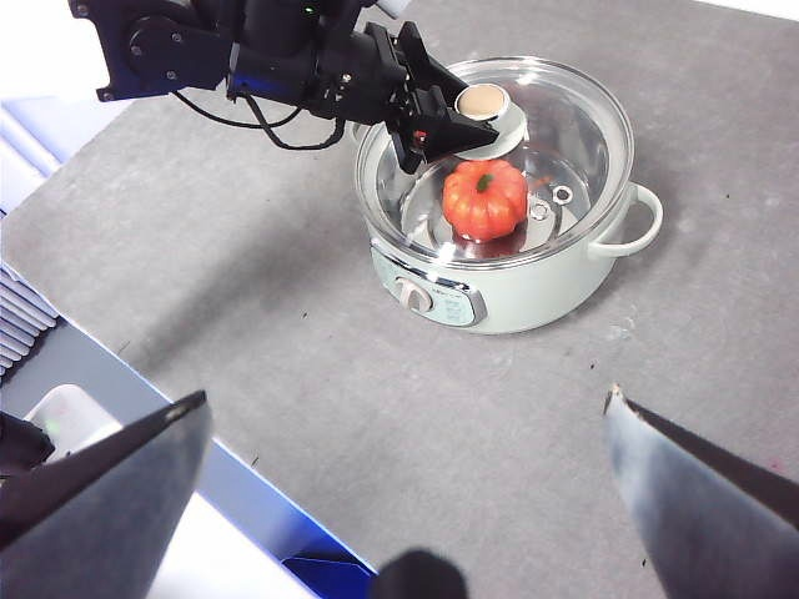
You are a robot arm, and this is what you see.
(1) From the tips of the fingers, how far is it to the pumpkin at [485, 199]?
(1) 39 centimetres
(2) 21 centimetres
Solution: (1)
